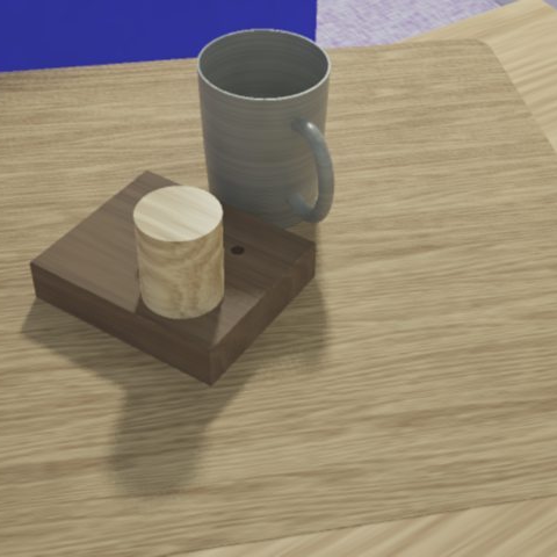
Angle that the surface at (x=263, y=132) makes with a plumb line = 2°
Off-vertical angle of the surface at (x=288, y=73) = 2°
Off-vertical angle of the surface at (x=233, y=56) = 1°
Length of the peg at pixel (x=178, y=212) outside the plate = 0.056 metres
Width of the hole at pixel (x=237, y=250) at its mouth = 0.008 metres
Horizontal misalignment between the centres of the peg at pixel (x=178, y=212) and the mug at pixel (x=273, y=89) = 0.129 metres
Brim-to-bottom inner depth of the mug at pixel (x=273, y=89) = 0.097 metres
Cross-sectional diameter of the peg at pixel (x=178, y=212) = 0.047 metres
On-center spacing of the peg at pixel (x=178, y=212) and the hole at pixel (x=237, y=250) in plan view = 0.046 metres
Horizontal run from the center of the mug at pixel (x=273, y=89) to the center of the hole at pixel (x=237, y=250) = 0.087 metres
